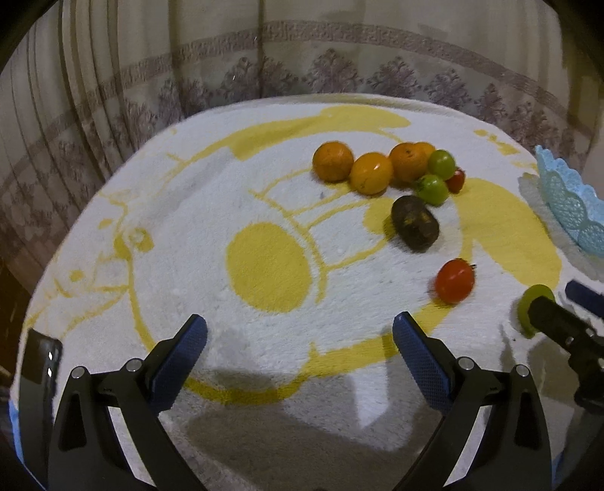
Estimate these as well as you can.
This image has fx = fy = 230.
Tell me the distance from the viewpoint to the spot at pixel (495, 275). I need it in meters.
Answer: 0.131
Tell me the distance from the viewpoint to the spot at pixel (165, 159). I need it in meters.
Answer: 0.261
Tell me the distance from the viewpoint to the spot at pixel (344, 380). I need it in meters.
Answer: 0.102
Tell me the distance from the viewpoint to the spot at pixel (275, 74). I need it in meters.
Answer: 0.393
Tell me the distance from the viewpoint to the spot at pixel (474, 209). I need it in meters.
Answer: 0.177
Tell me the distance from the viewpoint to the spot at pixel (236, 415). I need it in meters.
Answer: 0.090
